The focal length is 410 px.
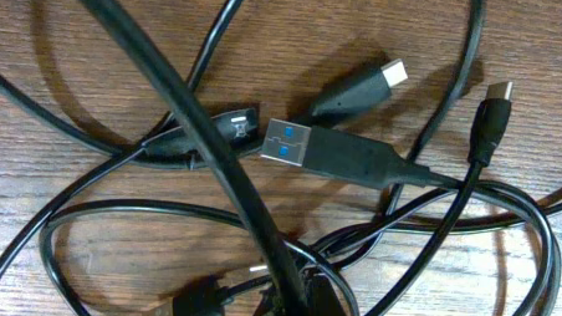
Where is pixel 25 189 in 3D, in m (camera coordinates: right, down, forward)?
(-0.084, 0.010, 0.138)

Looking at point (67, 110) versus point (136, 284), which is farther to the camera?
point (136, 284)

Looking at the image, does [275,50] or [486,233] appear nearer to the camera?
[275,50]

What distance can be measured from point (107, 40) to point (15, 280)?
92mm

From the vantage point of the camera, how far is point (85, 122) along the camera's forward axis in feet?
0.432

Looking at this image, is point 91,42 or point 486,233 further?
point 486,233

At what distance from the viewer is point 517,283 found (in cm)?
15.6

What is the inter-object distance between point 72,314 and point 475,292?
15.5cm

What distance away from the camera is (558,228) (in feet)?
0.486

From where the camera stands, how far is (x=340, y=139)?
4.87 inches

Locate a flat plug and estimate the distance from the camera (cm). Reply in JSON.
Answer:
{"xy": [179, 315], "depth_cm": 14.5}

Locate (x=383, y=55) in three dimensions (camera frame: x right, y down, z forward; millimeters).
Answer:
(33, -33, 127)

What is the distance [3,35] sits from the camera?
4.85 inches

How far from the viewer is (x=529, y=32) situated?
125 millimetres

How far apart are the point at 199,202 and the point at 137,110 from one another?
36 mm

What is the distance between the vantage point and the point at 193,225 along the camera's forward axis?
0.472ft

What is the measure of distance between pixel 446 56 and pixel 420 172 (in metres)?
0.039

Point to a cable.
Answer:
(179, 103)

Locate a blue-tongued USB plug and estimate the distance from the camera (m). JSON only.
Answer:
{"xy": [308, 147], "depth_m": 0.124}

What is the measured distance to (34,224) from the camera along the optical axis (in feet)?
0.453
